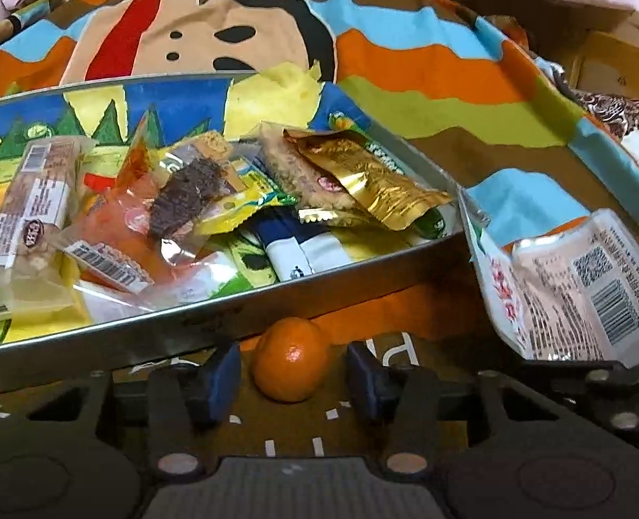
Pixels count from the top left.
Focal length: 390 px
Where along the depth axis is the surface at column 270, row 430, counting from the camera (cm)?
12.7

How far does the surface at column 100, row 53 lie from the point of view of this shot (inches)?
13.0

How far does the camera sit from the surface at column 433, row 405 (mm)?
83

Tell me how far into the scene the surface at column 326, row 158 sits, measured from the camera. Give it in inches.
9.0

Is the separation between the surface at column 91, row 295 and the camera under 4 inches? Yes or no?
No.

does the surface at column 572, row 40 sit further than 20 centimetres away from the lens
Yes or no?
Yes.

